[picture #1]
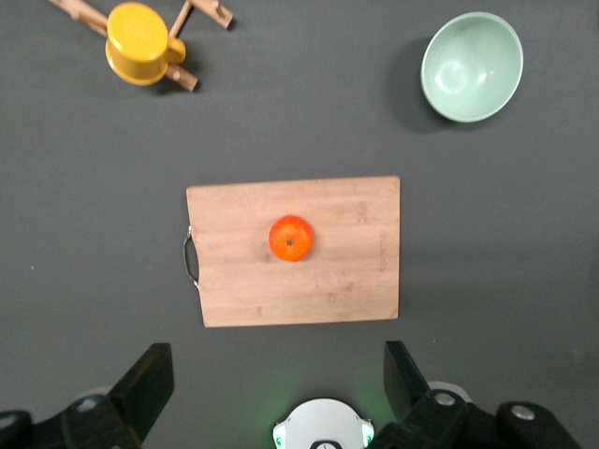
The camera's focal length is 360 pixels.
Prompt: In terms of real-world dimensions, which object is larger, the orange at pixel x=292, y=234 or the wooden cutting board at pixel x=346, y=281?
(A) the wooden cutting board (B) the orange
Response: A

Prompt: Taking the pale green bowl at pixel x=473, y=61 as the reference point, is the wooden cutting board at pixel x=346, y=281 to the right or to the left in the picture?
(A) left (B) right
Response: A

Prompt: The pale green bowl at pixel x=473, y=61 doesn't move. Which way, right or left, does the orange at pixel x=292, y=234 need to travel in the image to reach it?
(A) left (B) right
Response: B

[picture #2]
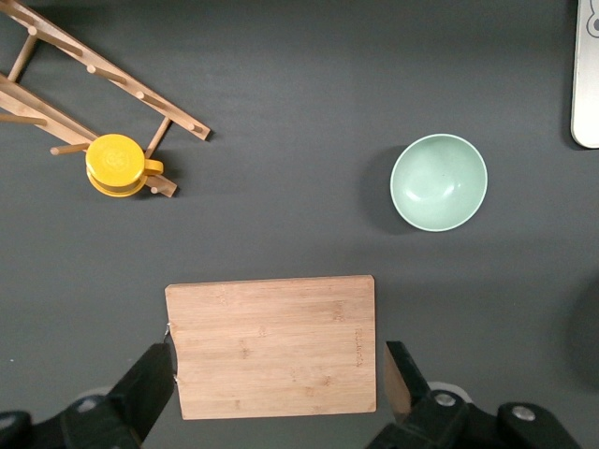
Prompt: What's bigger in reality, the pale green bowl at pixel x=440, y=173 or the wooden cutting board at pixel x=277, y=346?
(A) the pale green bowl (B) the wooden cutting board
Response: B

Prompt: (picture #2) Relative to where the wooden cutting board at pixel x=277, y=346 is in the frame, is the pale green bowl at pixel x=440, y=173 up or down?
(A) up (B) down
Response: A

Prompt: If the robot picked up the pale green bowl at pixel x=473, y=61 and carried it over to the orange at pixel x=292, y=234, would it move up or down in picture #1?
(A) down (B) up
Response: A

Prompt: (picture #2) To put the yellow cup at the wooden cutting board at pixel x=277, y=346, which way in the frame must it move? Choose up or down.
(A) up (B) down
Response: B

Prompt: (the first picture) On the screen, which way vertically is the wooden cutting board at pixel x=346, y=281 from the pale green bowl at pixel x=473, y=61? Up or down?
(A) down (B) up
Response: A

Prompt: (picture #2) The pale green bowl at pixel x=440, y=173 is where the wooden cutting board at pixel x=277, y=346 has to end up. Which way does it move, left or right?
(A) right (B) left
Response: A

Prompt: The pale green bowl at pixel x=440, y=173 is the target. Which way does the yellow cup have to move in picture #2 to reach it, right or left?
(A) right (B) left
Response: A

